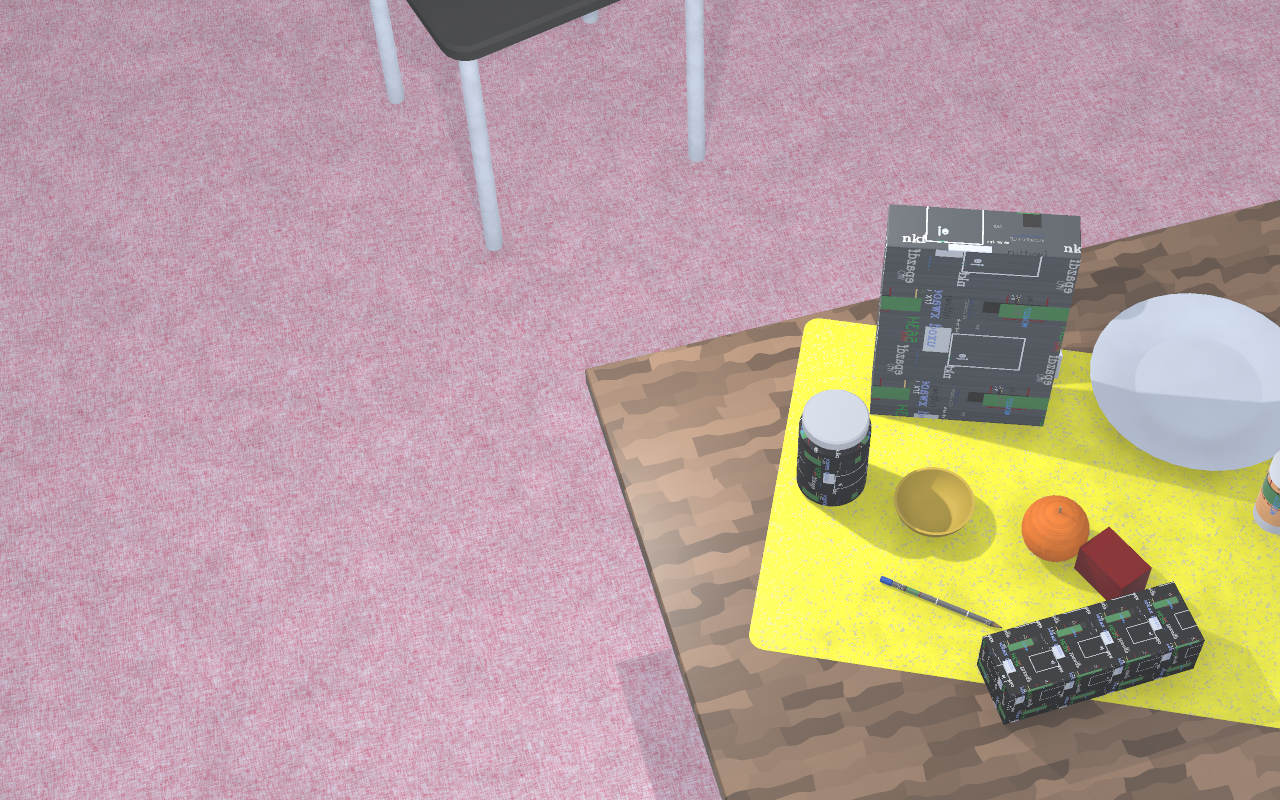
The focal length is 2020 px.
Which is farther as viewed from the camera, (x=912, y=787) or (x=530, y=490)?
(x=530, y=490)

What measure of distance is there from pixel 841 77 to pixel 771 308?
51.9 cm

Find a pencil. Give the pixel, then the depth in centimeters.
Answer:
(938,602), 213.2 centimeters

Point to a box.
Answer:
(972, 313)

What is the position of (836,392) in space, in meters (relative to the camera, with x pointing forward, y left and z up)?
(2.148, -0.209, 0.008)

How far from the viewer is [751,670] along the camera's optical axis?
6.894 feet

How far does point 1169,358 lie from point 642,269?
1.14 m

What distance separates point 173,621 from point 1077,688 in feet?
4.65

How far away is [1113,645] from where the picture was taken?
203.3 cm

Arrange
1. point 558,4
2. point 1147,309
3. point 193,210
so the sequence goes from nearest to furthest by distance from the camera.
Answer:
1. point 1147,309
2. point 558,4
3. point 193,210

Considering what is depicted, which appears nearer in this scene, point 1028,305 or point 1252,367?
point 1028,305

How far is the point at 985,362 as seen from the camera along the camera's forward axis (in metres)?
2.18

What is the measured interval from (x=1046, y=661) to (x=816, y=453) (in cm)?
32.0

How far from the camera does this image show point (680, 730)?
278.7 cm

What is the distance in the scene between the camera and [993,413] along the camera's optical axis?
2.25 metres

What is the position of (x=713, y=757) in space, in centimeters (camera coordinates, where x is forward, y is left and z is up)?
(204.6, -7.4, -36.1)

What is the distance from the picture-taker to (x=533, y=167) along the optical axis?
339.4 centimetres

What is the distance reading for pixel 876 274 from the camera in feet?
10.62

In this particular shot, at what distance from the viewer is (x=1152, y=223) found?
129.08 inches
